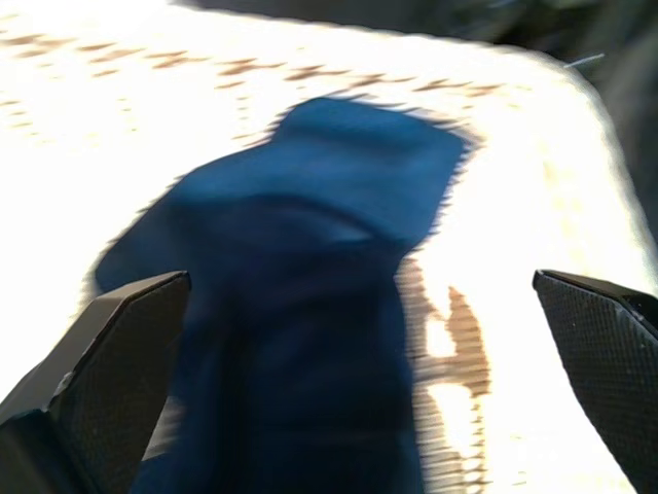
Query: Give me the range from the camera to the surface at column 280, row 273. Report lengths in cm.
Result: 16.3
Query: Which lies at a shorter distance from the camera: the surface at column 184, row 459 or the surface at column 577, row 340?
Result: surface at column 577, row 340
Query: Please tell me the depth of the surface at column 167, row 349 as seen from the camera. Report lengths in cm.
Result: 9.1
